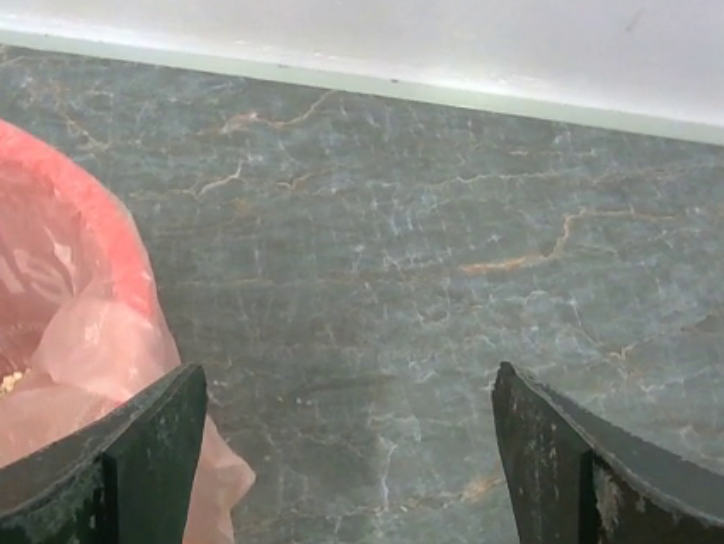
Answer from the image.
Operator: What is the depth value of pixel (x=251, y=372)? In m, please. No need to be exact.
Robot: About 0.47 metres.
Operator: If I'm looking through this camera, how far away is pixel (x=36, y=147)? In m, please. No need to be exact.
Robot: Roughly 0.28 metres from the viewpoint.
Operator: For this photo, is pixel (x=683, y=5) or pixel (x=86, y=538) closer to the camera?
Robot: Pixel (x=86, y=538) sits closer.
